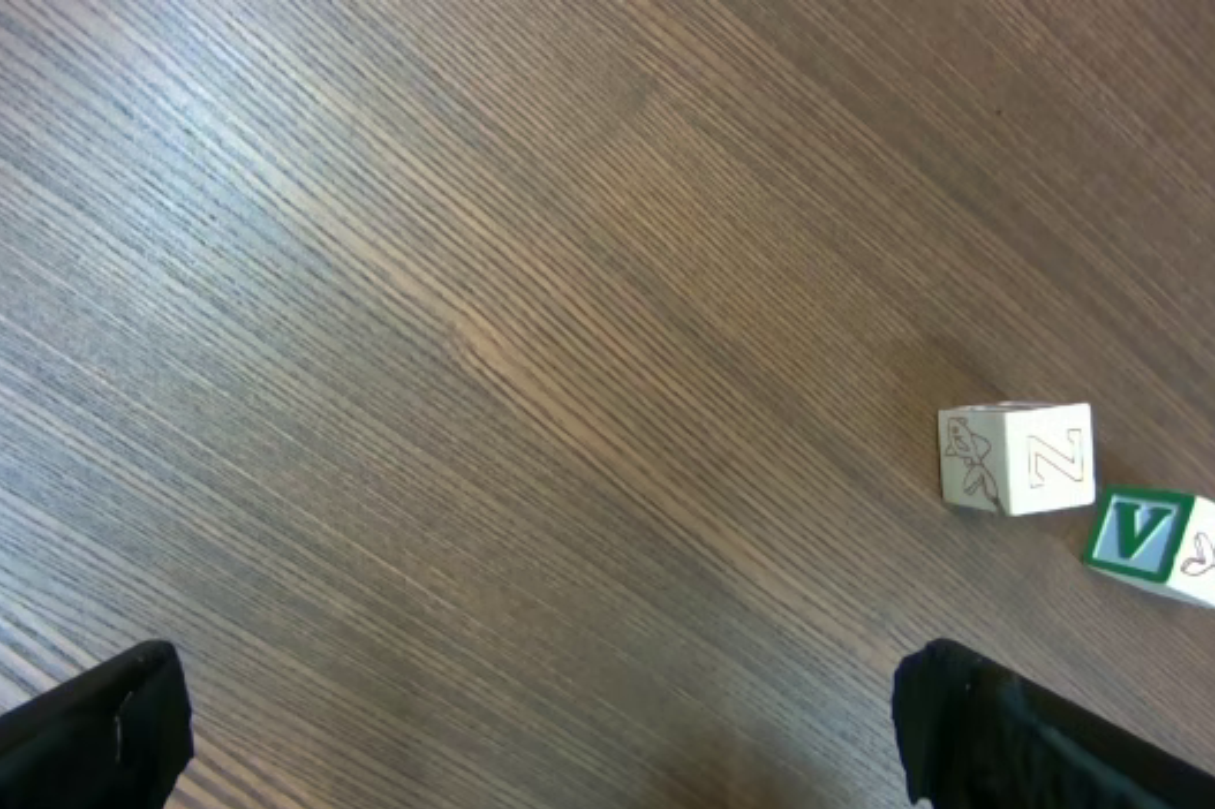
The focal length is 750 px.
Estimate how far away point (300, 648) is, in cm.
20.4
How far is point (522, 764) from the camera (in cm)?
21.7
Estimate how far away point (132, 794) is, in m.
0.084
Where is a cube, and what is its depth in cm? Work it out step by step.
Location: (1176, 542)
Edge pixels: (1163, 593), (1191, 495)
Apparent size = sqrt((1191 - 1163)^2 + (593 - 495)^2) = 102 px
Actual size ≈ 3.1 cm
Depth = focal length * actual size / apparent size = 750 * 3.1 / 102 = 22.8 cm
